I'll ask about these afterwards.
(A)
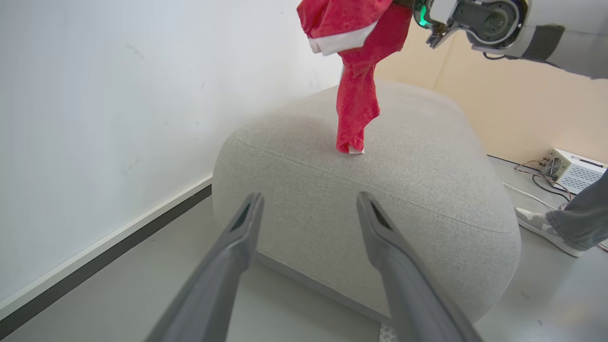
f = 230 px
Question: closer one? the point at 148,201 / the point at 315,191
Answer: point at 315,191

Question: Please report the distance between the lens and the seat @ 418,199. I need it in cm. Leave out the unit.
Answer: 34.3

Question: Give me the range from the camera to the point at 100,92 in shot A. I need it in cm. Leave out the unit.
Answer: 40.1

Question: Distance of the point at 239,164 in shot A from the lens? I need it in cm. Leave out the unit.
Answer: 42.3

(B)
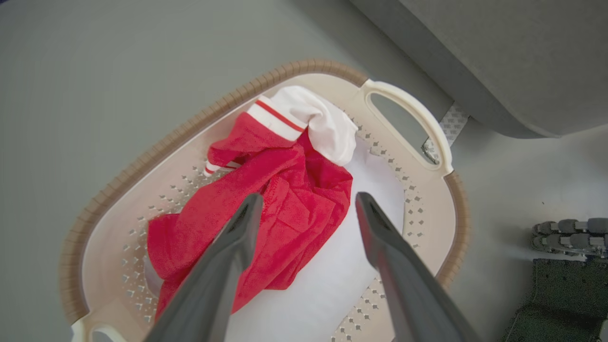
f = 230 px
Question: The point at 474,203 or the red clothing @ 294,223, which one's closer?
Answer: red clothing @ 294,223

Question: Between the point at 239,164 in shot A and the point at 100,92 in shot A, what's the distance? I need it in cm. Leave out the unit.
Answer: 28.0

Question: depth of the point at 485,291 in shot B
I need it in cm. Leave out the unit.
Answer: 36.3

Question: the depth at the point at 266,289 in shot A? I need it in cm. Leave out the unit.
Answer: 53.4

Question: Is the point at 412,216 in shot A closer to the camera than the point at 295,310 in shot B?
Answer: No.

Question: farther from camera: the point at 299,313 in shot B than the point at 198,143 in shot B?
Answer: Yes.

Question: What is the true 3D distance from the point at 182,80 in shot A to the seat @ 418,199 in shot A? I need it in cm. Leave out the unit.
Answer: 56.5

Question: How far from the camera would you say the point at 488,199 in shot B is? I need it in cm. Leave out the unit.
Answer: 40.2

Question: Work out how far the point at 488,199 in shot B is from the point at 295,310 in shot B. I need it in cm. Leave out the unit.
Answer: 38.4

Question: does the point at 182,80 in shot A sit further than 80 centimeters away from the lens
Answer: No.

